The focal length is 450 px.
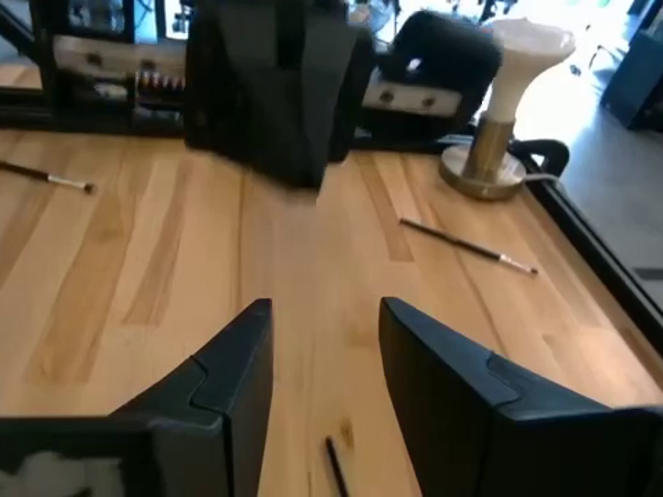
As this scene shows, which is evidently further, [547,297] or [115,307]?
[547,297]

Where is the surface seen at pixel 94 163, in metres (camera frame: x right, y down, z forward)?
(-0.259, -0.093, 0.468)

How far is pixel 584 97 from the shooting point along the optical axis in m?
3.30

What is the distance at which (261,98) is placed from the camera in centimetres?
13.3

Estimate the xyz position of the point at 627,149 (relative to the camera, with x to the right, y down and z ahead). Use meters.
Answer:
(1.710, -0.575, 2.740)

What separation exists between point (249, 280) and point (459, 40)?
0.25m

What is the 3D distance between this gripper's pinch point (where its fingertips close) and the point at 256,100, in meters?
0.07

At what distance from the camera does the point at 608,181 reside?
7.943 feet

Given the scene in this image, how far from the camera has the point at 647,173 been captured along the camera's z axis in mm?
2545

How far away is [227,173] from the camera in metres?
0.49

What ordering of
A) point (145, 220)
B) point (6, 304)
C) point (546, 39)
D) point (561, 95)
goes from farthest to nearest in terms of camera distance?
point (561, 95) → point (546, 39) → point (145, 220) → point (6, 304)

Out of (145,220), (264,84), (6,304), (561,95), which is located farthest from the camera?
(561,95)

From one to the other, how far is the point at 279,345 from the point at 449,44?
23.1 centimetres

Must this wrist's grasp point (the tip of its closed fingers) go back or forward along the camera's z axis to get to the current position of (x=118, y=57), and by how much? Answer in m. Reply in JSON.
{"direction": "forward", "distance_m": 0.052}

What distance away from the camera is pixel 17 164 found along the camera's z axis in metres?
0.44

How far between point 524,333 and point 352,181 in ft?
0.78

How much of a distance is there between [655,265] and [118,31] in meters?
2.25

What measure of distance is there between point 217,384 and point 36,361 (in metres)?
0.30

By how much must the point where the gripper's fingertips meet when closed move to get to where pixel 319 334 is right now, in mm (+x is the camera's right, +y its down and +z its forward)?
(-11, 49, 240)

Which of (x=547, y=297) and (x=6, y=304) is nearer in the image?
(x=6, y=304)

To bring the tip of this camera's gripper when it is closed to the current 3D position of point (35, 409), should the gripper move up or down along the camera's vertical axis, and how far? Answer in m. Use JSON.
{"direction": "down", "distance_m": 0.084}

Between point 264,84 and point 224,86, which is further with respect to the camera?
point 224,86

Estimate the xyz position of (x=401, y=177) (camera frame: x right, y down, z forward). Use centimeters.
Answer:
(8.1, -8.5, 54.1)

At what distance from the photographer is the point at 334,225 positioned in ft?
1.49

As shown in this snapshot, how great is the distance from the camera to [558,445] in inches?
2.00

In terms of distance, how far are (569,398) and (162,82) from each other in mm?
173

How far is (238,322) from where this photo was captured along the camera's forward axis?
8.9cm
